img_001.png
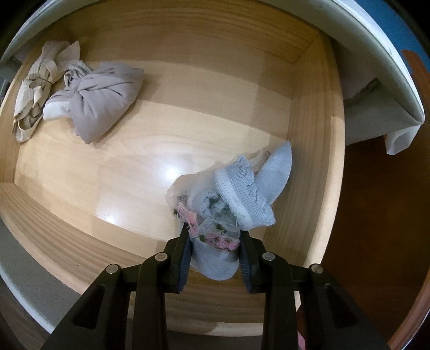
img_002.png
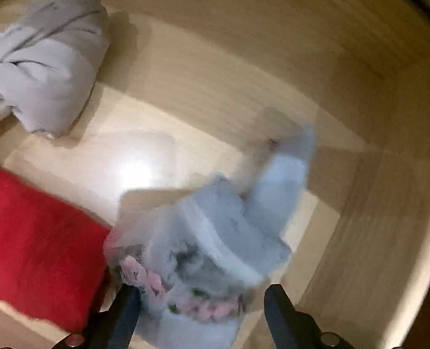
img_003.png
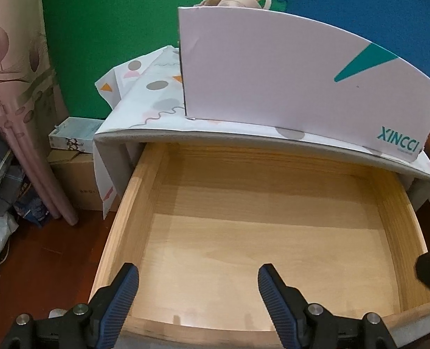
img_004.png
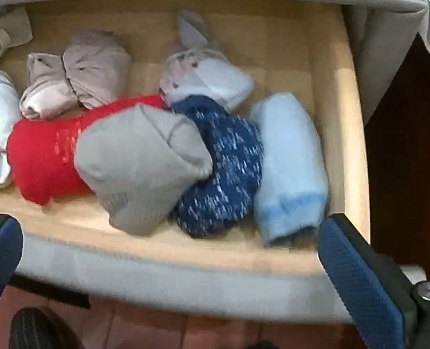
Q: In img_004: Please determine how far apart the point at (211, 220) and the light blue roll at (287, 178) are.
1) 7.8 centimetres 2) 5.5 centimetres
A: 2
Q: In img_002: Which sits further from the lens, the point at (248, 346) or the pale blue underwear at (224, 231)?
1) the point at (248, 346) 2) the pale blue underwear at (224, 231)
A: 1
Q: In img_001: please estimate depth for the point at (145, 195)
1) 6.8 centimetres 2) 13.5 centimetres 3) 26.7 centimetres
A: 2
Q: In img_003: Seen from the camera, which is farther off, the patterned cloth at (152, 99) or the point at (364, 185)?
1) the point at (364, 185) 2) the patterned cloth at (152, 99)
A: 1
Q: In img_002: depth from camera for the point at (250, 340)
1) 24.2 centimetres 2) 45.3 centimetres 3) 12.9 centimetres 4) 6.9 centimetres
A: 3
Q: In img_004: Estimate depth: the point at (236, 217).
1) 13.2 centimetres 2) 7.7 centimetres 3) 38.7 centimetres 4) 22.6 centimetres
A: 4
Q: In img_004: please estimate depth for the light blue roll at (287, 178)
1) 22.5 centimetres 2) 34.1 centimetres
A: 1
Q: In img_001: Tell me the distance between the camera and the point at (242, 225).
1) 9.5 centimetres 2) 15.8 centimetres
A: 1
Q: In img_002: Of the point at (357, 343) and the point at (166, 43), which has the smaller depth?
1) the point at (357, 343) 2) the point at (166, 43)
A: 1
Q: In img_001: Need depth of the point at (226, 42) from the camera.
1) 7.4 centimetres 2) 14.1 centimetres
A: 2
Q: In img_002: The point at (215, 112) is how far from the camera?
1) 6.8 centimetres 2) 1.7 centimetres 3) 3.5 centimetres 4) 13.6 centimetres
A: 4
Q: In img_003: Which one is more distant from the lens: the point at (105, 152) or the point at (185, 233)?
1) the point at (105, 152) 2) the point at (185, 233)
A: 2
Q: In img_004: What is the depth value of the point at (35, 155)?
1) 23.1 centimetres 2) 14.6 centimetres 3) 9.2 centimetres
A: 1
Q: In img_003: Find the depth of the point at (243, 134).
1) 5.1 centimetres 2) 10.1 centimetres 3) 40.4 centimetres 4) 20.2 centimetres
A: 4
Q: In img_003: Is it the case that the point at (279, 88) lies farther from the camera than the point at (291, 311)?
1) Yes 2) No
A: 1
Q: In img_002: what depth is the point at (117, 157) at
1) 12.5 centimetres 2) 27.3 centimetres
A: 1
